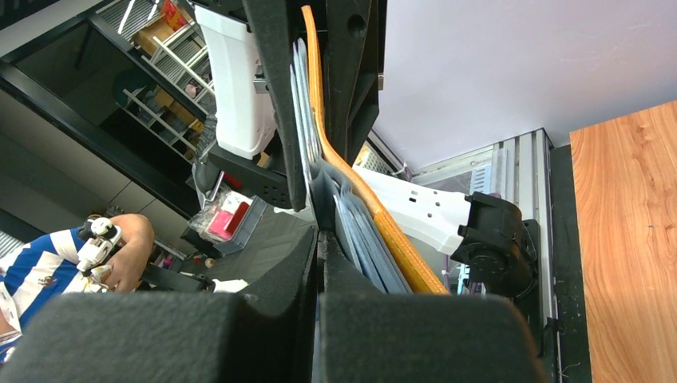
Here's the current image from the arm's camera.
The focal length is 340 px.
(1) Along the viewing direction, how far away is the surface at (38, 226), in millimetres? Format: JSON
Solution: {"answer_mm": 3344}
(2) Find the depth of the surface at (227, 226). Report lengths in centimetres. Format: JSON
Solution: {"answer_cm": 352.4}
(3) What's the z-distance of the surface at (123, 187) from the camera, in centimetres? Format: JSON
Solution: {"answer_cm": 385.8}
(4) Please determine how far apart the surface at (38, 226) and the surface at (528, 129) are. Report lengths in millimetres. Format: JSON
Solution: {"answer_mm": 4278}
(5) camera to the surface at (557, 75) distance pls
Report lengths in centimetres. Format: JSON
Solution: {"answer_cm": 54.7}
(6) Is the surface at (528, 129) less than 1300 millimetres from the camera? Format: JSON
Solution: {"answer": true}
